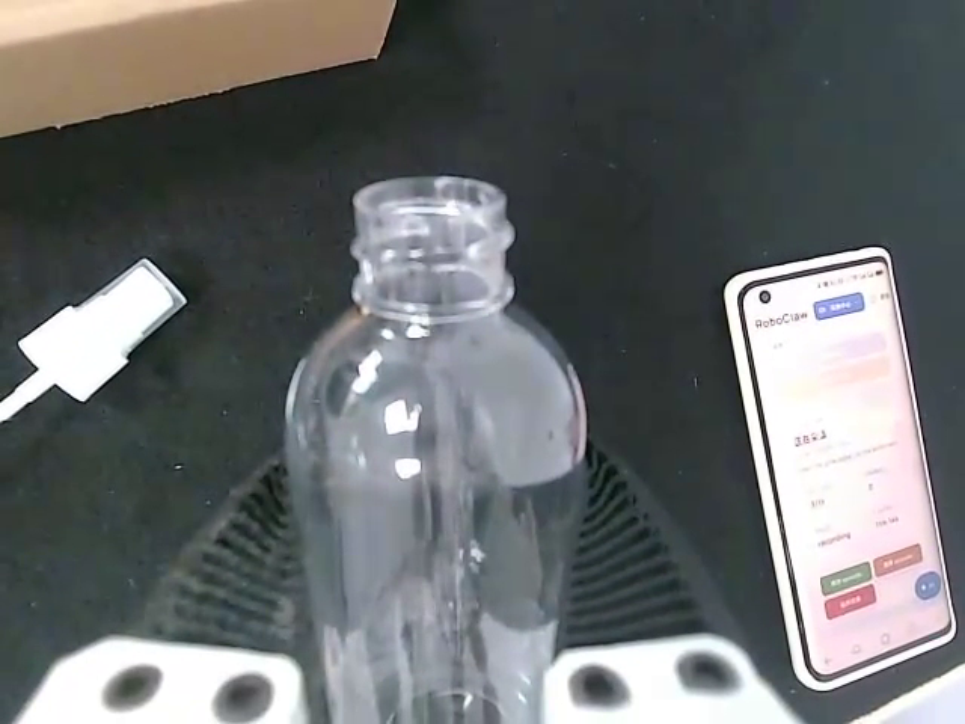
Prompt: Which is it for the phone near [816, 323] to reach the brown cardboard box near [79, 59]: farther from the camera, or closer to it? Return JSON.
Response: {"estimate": "closer"}

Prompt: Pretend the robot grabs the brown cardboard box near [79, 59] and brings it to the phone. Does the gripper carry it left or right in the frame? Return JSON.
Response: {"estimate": "right"}

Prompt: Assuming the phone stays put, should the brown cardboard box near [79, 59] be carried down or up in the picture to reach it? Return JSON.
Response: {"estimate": "down"}

